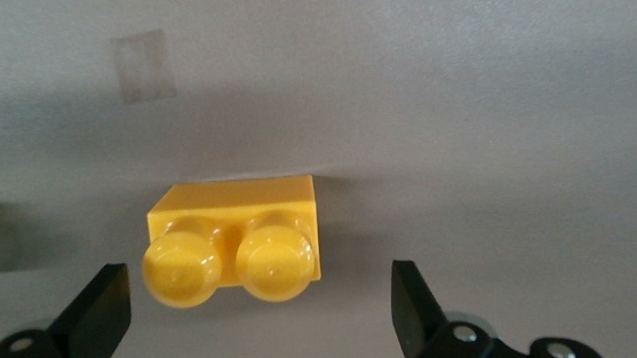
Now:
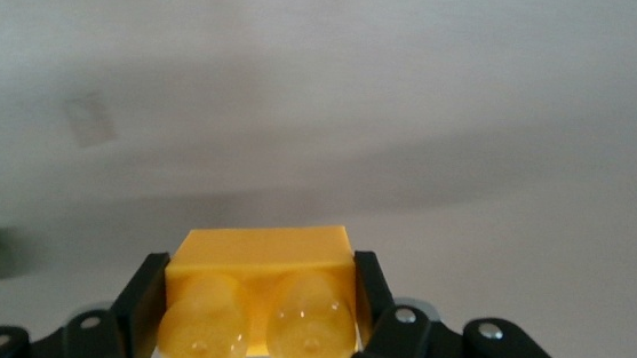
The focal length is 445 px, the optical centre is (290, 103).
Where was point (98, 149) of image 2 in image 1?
[149, 107]
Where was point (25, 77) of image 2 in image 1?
[67, 4]
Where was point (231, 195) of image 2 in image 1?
[316, 185]
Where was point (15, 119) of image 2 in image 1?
[47, 58]
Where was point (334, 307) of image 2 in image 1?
moved
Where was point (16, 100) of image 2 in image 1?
[51, 33]
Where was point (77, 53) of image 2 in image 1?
out of view
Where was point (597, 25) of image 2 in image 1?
out of view
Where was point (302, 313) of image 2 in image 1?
moved
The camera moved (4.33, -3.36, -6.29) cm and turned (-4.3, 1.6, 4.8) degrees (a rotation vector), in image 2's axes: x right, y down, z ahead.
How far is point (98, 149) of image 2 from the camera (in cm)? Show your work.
Match in image 1: (149, 107)
Lens distortion: small
With the camera's turn undone = (149, 107) rotated by (4.3, -1.6, -4.8) degrees = (134, 86)
Disparity in y = 86 - 149 = -63 px
Pixels from centre = 86 - 103 = -17 px
Depth = (focal length * move down - pixels from centre * move ahead) / disparity = (445 * (-3.36) - (-17) * (-6.29)) / (-63) = (-1495.2 - 106.93) / (-63) = -1602.13 / (-63) = 25.4 cm
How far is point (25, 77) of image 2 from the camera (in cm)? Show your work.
Match in image 1: (67, 4)
Lens distortion: small
With the camera's turn undone = (67, 4) rotated by (4.3, -1.6, -4.8) degrees = (38, -13)
Disparity in y = -13 - 77 = -90 px
Pixels from centre = -13 - 103 = -116 px
Depth = (focal length * move down - pixels from centre * move ahead) / disparity = (445 * (-3.36) - (-116) * (-6.29)) / (-90) = (-1495.2 - 729.64) / (-90) = -2224.84 / (-90) = 24.7 cm
